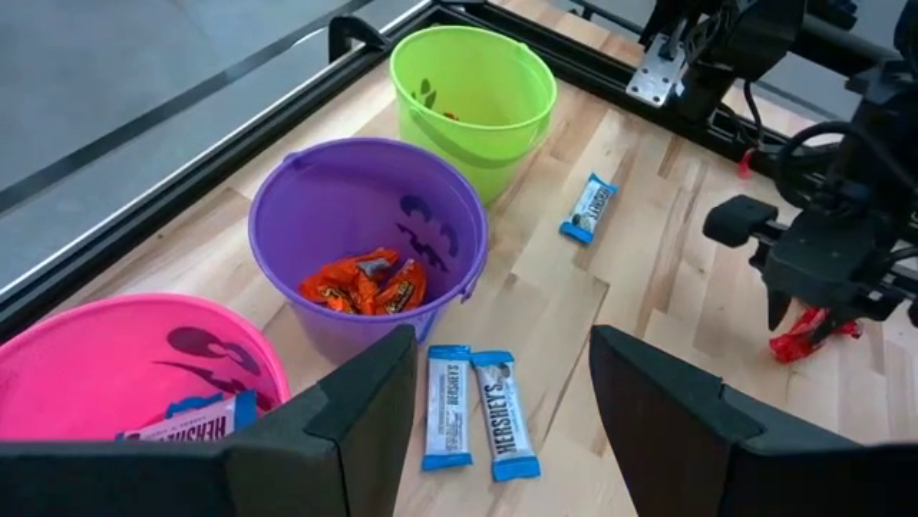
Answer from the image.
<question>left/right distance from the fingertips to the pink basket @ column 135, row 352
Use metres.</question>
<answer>Left: 0.196 m</answer>
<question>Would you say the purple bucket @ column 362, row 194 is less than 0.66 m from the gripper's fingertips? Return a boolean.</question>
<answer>True</answer>
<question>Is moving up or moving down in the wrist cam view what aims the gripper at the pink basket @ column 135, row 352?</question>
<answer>Down</answer>
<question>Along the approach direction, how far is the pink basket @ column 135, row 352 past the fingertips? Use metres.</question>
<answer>0.130 m</answer>
